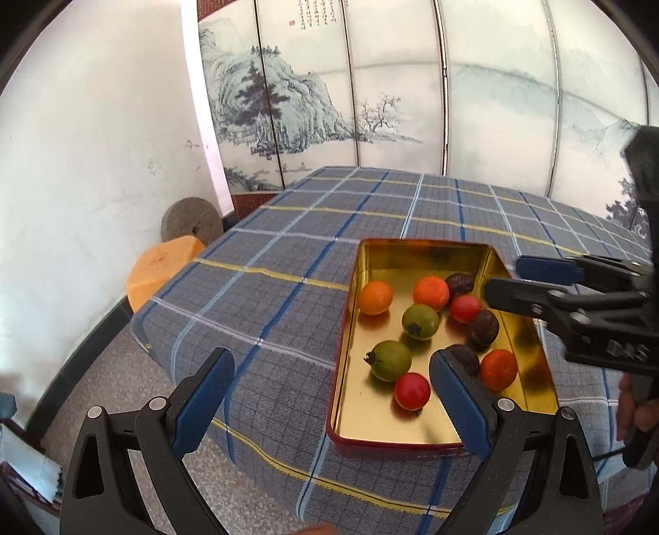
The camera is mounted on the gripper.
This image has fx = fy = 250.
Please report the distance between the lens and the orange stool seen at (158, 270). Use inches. Looks like 28 in.
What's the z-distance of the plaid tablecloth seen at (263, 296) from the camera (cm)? Around 31 cm.
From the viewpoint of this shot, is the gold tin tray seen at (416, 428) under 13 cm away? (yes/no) no
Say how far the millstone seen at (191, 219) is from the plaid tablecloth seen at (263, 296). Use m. Close to 1.44 m.
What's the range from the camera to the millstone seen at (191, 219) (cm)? Roughly 142 cm.
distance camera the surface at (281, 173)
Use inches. Approximately 57 in.
